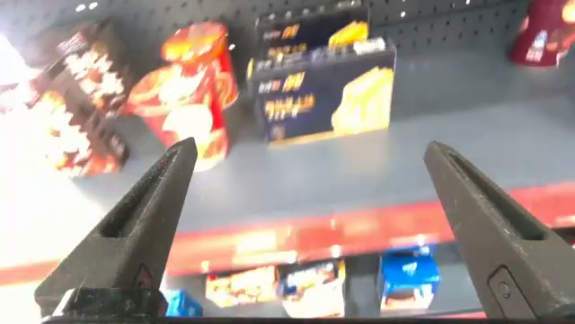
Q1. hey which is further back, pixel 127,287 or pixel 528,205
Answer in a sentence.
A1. That's pixel 528,205.

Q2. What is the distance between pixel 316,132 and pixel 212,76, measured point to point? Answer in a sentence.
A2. My estimate is 14.0 cm.

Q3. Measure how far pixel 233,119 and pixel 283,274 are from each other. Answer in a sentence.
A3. I'd say 29.2 cm.

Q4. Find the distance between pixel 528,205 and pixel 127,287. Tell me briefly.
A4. Straight line: 35.2 cm.

